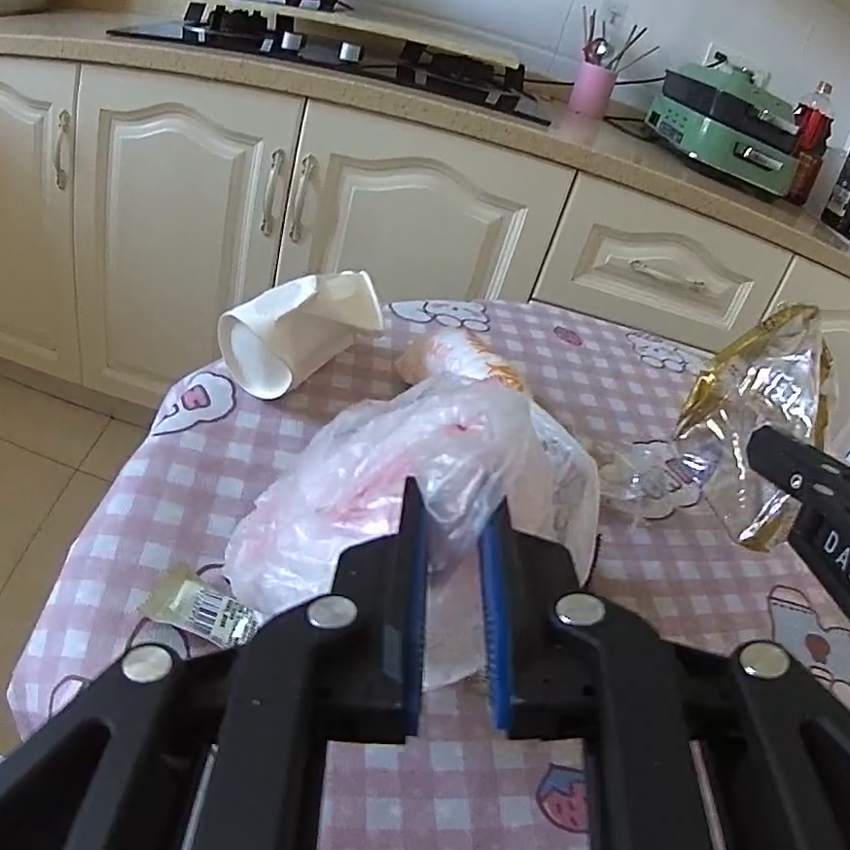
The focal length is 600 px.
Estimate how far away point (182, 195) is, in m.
0.892
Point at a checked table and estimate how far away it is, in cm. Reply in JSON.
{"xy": [459, 836], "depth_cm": 15.7}
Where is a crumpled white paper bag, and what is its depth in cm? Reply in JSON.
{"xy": [296, 332], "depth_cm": 30.7}
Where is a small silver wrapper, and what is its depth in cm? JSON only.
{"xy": [198, 609], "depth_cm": 20.8}
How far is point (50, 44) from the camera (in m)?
0.742
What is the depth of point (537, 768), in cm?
18.7
